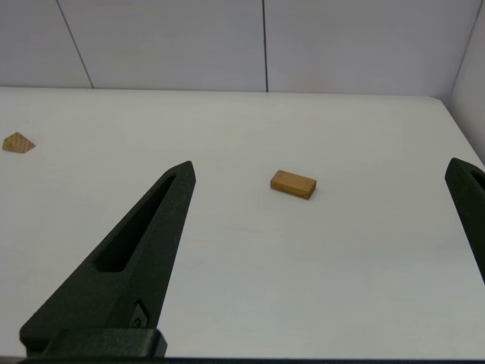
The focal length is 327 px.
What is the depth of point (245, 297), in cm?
33.1
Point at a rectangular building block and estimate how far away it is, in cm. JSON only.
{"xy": [293, 185], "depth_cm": 44.6}
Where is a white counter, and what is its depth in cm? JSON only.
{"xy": [278, 283], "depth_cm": 34.4}
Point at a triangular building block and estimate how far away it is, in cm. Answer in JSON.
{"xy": [18, 143], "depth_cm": 54.5}
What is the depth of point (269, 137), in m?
0.571
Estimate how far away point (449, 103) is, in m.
0.697
